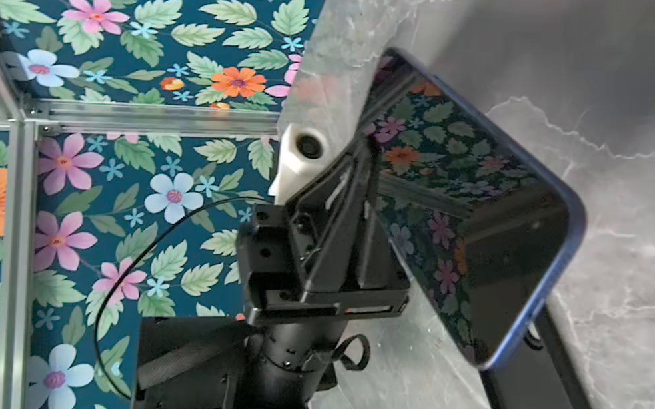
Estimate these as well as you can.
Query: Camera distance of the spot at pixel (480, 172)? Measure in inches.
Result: 6.4 inches.
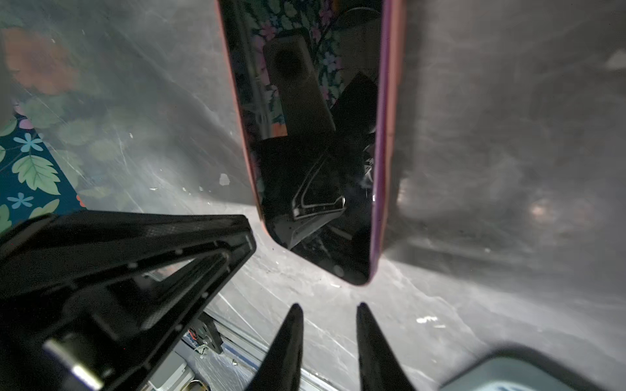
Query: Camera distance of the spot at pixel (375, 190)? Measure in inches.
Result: 3.3 inches.
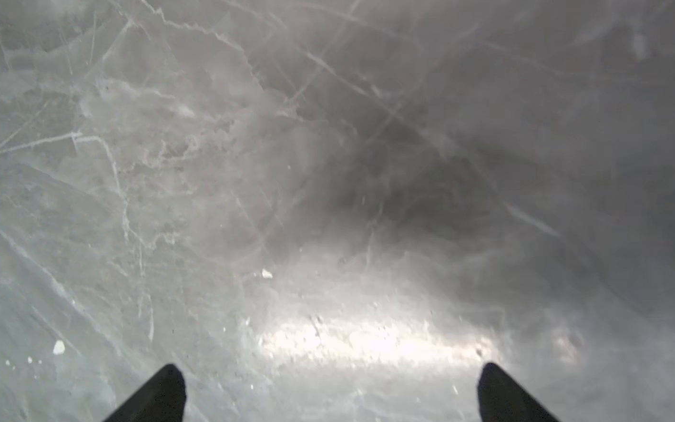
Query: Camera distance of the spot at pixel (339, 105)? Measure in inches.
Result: 5.7 inches.
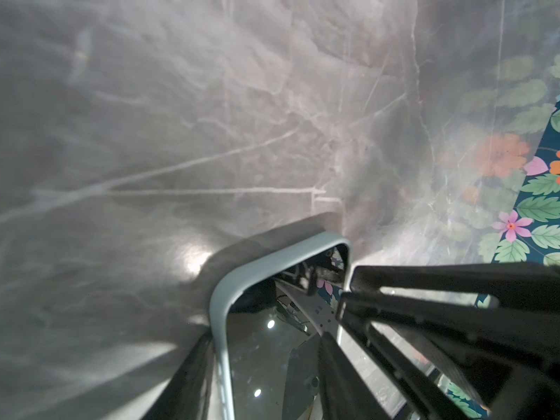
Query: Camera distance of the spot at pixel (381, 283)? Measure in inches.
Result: 5.0 inches.
